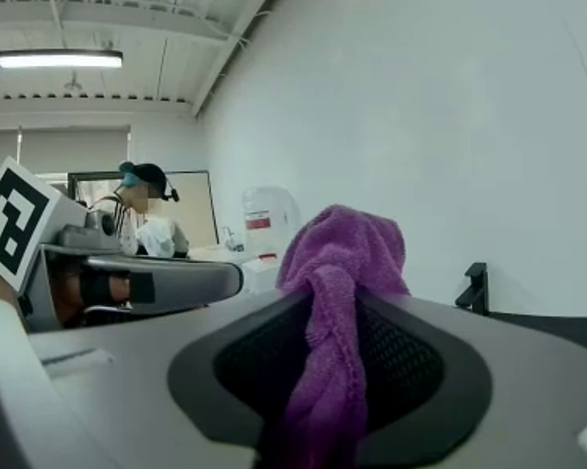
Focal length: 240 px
Range to the surface at (310, 77)? Give it in inches. Number only.
45.2

Range to the surface at (329, 164)? Give it in inches. Number only.
45.6

Range to the surface at (479, 257)? Give it in inches. Number only.
24.9

Range to the surface at (315, 8)? Give it in inches. Number only.
38.5

Range to the surface at (400, 134)? Give it in inches. Number only.
30.2

Range to the surface at (339, 238)? Give it in inches. Number only.
4.2

Say the depth of the surface at (280, 145). Give it in inches. Number only.
61.2

Tell me how far it is between the surface at (339, 238) and the surface at (479, 257). Give it in inches. Number only.
30.5

